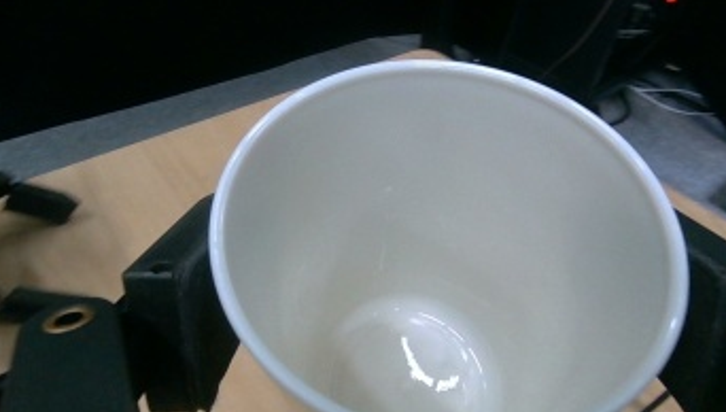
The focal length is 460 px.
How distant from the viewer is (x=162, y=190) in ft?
1.258

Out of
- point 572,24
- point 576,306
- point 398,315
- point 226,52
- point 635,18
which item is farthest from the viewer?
point 635,18

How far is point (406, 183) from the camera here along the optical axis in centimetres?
10.9

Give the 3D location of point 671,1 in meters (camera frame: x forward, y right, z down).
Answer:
(1.643, 1.150, -0.763)

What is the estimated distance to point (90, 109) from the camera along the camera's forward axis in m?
1.133

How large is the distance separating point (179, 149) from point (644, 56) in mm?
1832

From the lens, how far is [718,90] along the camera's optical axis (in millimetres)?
1455

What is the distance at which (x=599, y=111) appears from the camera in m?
1.634

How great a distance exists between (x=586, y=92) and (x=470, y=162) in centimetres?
153.9

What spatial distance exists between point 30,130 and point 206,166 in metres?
0.957

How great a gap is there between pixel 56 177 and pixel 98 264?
0.363 ft

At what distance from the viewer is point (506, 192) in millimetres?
101

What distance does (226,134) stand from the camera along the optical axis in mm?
439

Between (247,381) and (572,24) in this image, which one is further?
(572,24)

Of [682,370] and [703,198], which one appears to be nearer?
[682,370]

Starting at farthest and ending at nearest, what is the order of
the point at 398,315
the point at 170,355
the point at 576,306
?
the point at 398,315 → the point at 576,306 → the point at 170,355

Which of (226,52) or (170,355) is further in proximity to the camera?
(226,52)

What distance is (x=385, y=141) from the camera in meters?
0.098

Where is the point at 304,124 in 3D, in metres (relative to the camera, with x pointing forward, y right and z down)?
(0.088, -0.011, -0.016)

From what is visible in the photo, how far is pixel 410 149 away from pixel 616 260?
46mm

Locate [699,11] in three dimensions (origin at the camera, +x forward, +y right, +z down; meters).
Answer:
(1.608, 1.228, -0.709)

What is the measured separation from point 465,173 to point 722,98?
1.777 m

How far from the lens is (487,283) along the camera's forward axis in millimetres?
118
